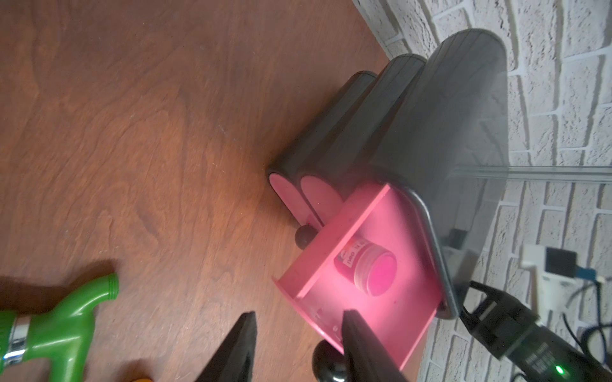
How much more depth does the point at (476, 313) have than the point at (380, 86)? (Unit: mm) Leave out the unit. 80
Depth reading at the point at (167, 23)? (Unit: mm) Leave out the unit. 191
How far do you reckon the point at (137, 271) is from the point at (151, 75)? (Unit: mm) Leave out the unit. 165
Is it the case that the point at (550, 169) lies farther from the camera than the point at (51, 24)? yes
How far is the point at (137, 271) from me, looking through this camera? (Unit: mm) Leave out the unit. 196
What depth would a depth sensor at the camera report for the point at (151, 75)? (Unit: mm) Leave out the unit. 188
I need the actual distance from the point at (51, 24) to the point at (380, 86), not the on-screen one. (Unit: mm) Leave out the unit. 268
